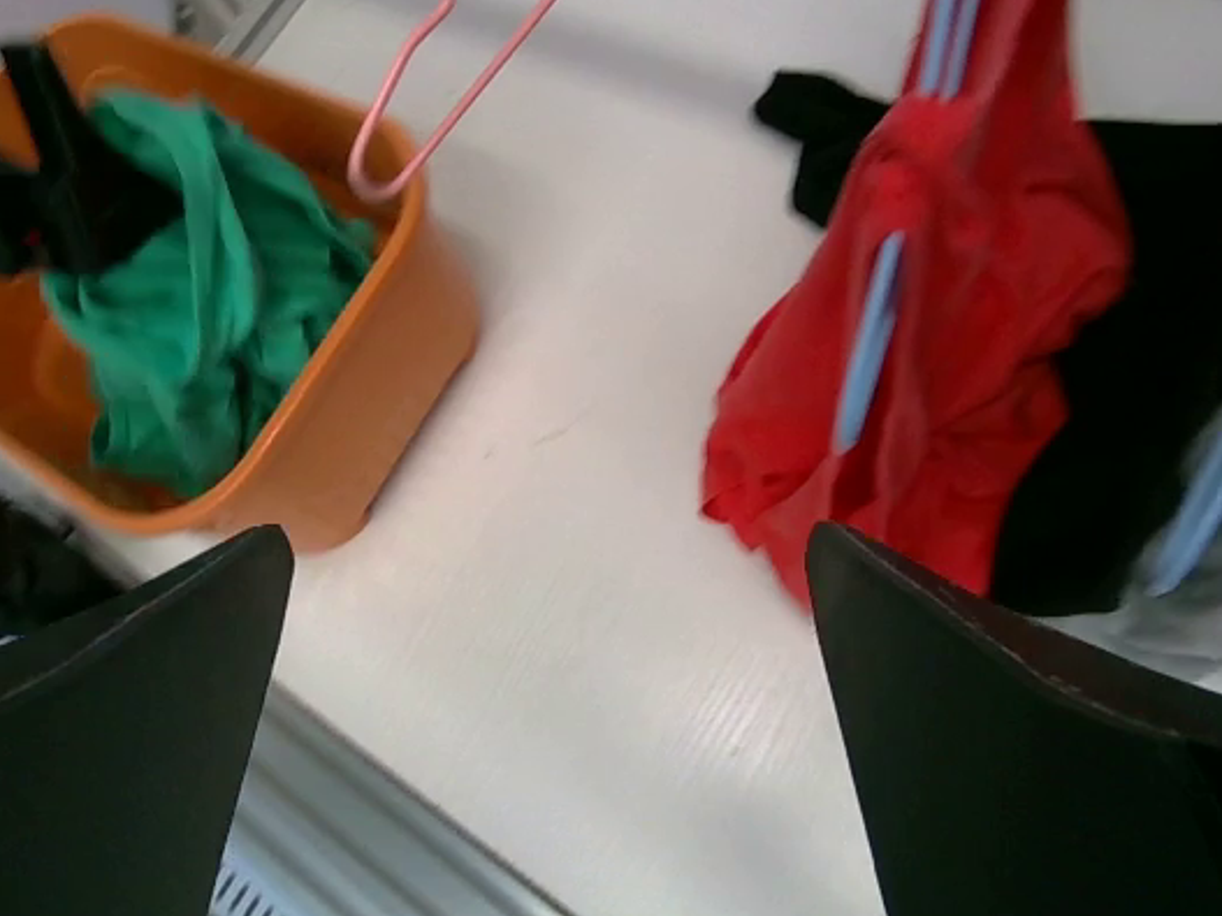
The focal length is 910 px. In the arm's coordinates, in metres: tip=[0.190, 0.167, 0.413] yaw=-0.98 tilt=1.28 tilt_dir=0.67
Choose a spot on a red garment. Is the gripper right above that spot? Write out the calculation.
Red garment: pixel (954, 432)
Going straight down, the gripper lands at: (733, 734)
Gap right in the picture ≈ 0.132 m
Gap up in the picture ≈ 0.145 m
Picture right, in the arm's axes = (cos(yaw), sin(yaw)) = (cos(-0.98), sin(-0.98)) = (0.557, -0.830)
Picture up, in the arm's axes = (-sin(yaw), cos(yaw)) = (0.830, 0.557)
Move = gap right * picture right + gap up * picture up = 0.132 * (0.557, -0.830) + 0.145 * (0.830, 0.557) = (0.194, -0.029) m
New position = tip + move = (0.190, 0.167) + (0.194, -0.029) = (0.384, 0.138) m
Distance to move = sqrt(0.194^2 + (-0.029)^2) = 0.196 m
Lined up (within 0.02 m)? 0.196 >= 0.02, so no
